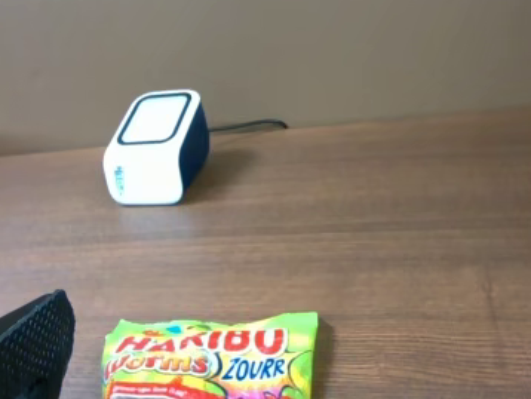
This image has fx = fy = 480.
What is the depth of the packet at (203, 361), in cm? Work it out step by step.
Real span ≈ 12.6 cm
Edges: (103, 361), (312, 361)
Span in pixels = 312 − 103 = 209 px
Depth = focal length × real span / span in pixels = 480 × 12.6 / 209 = 28.9 cm
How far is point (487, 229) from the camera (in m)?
0.401
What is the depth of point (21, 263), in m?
0.460
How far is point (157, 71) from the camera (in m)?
0.635
